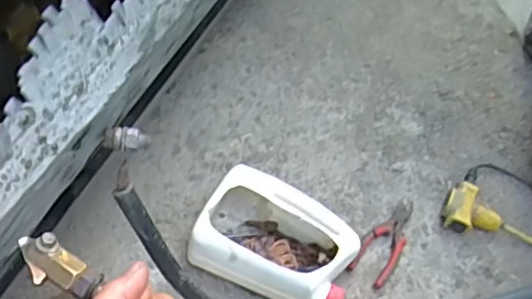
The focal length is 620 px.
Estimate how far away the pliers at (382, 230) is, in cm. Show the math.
Edges: (413, 206), (373, 286)
Physical span across the line of sight ≈ 14.0 cm
Span in pixels = √((413 − 373)² + (286 − 206)²) = 89 px
Depth = focal length × physical span ÷ span in pixels = 620 × 14.0 ÷ 89 = 97.5 cm
